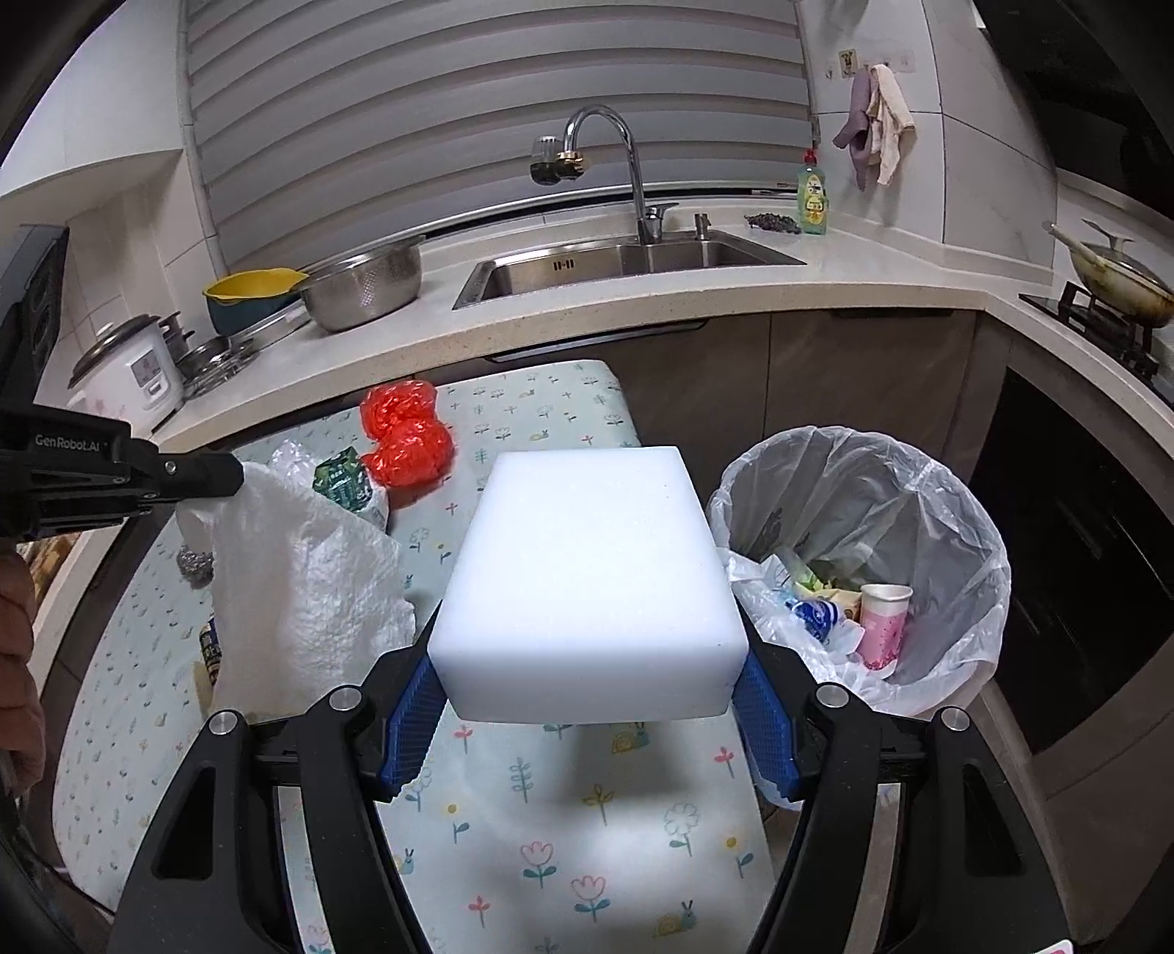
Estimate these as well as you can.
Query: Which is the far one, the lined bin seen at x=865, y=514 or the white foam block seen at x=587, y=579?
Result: the lined bin
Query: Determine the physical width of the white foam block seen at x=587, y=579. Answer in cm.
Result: approx. 6.7 cm
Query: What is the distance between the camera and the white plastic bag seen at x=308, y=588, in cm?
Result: approx. 18.4 cm
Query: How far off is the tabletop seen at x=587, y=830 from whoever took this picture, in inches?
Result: approx. 6.5 in
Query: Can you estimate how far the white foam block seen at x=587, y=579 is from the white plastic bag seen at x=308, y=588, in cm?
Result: approx. 15.7 cm
